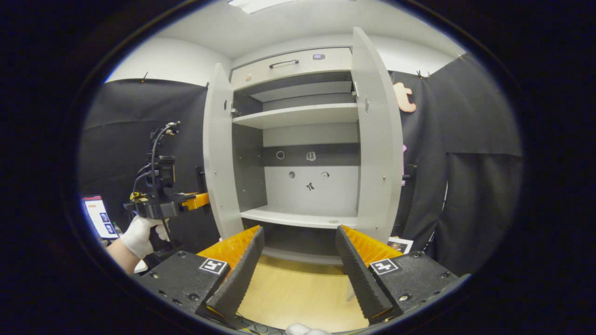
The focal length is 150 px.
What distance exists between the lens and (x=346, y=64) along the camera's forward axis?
0.364 metres

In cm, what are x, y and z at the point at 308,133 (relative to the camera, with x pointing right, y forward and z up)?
(5.0, 76.6, 22.7)

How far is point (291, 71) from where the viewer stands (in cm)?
42.4

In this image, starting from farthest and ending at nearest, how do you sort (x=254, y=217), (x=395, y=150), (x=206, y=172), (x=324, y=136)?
(x=324, y=136) → (x=254, y=217) → (x=206, y=172) → (x=395, y=150)

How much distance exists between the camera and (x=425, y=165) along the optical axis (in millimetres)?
775

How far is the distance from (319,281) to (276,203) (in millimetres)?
558

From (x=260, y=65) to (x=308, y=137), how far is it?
18.66 inches

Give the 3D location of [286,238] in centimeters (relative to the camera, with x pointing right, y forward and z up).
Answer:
(-6.7, 70.6, -40.0)

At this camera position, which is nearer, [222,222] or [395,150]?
[395,150]

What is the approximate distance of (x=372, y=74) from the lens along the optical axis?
0.166 m

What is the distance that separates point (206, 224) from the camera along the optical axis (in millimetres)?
832

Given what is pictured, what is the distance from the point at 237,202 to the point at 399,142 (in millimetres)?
591

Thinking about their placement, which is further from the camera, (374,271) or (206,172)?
(206,172)

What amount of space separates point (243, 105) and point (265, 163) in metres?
0.397

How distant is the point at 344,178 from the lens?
0.755m

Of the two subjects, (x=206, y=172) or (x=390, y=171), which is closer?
(x=390, y=171)

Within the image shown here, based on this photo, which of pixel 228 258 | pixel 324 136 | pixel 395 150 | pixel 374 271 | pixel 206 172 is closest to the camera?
pixel 374 271

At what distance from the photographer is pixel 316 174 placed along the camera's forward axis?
0.797 m

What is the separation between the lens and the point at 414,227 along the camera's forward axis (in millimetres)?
819

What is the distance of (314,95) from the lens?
65.5 centimetres

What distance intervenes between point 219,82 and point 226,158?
0.322 metres

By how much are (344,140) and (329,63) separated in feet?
1.430

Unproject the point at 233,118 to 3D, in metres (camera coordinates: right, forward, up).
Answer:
(-0.254, 0.513, 0.232)
